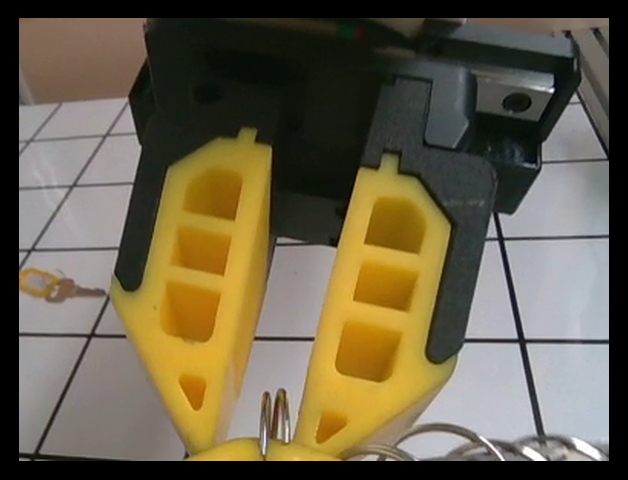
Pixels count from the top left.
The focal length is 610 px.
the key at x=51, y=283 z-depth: 48.4 cm.
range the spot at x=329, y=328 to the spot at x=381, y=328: 1.0 cm.
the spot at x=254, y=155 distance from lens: 12.1 cm.
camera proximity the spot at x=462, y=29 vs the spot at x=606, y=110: The spot at x=462, y=29.
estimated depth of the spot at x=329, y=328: 11.2 cm.
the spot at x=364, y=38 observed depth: 13.3 cm.
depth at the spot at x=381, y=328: 11.3 cm.
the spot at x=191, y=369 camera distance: 10.9 cm.
